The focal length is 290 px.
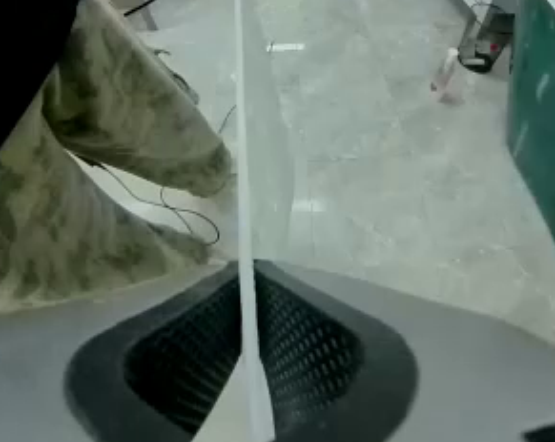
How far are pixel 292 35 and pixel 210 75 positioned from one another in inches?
20.75

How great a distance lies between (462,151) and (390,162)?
1.104 ft

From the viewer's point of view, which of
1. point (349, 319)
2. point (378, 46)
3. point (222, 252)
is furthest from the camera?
point (378, 46)

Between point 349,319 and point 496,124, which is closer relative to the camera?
point 349,319

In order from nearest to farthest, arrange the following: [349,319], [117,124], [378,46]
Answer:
[349,319] < [117,124] < [378,46]

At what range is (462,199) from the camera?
1.067 m

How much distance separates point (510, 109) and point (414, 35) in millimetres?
697

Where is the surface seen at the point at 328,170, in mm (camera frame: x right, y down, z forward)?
(208, -195, 1144)

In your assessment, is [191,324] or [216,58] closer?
[191,324]

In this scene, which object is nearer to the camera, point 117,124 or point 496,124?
point 117,124

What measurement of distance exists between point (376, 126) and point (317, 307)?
1244 millimetres

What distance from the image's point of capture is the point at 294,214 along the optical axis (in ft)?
3.655

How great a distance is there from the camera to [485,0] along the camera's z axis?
3.341 ft

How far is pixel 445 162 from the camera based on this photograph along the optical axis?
110.9cm

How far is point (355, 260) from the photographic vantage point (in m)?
1.056

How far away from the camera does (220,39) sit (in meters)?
1.372

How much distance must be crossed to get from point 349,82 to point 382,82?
160 mm

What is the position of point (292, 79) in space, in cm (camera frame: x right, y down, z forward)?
(8.5, -67.5, 127.2)

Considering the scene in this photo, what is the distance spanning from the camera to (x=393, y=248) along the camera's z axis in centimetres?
105.2

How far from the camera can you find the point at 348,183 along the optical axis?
1.124m

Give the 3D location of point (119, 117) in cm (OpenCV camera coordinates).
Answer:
(-23.6, -14.3, 36.9)

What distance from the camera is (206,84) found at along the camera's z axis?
50.47 inches

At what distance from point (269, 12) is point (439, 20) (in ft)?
3.461
